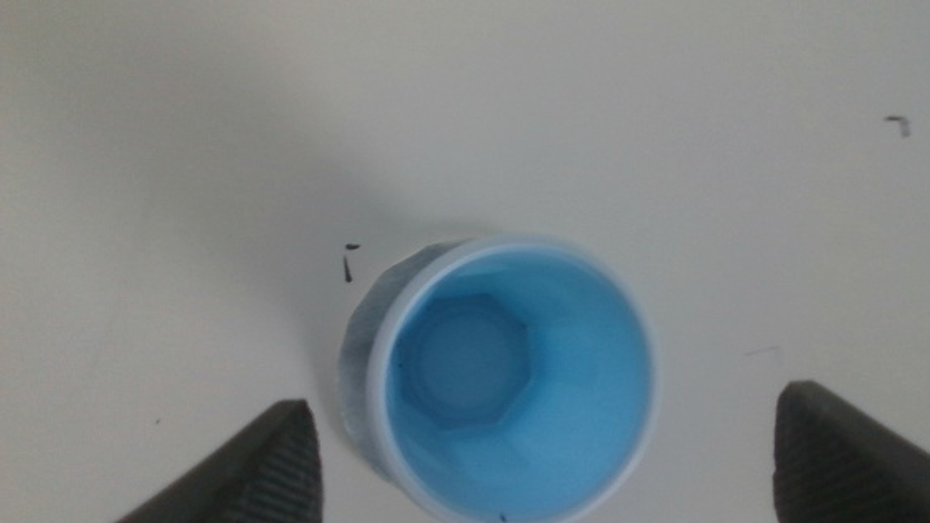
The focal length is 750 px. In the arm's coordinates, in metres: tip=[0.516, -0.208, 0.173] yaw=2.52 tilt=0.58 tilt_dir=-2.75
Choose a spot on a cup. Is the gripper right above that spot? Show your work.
Cup: pixel (504, 380)
Spot straight below the gripper: (420, 404)
Offset right in the image ≈ 0.028 m
Offset up in the image ≈ 0.006 m
Image right, in the arm's axes = (cos(yaw), sin(yaw)) = (cos(2.52), sin(2.52)) = (-0.813, 0.582)
Image up, in the arm's axes = (-sin(yaw), cos(yaw)) = (-0.582, -0.813)
Move = offset right × image right + offset up × image up = 0.028 × (-0.813, 0.582) + 0.006 × (-0.582, -0.813) = (-0.026, 0.011) m
New position = tip + move = (0.516, -0.208) + (-0.026, 0.011) = (0.490, -0.197) m
Length of the move = √((-0.026)² + 0.011²) = 0.028 m
Lined up (within 0.02 m)? 0.028 ≥ 0.02, so no
